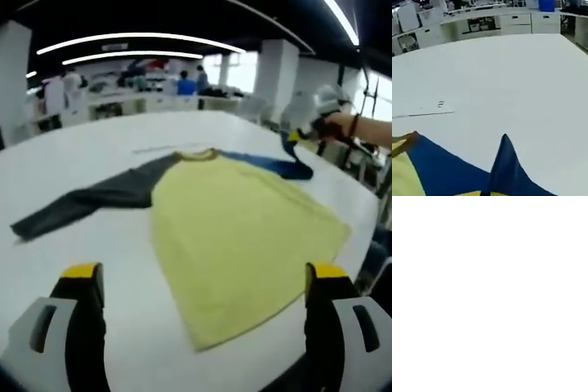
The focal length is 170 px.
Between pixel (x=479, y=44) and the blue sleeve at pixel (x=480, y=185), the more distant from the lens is pixel (x=479, y=44).
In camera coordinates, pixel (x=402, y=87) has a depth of 498 mm.
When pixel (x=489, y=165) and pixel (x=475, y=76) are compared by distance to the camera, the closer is pixel (x=489, y=165).
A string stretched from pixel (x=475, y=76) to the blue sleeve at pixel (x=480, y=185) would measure 335 mm.
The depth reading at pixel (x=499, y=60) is 559 mm.
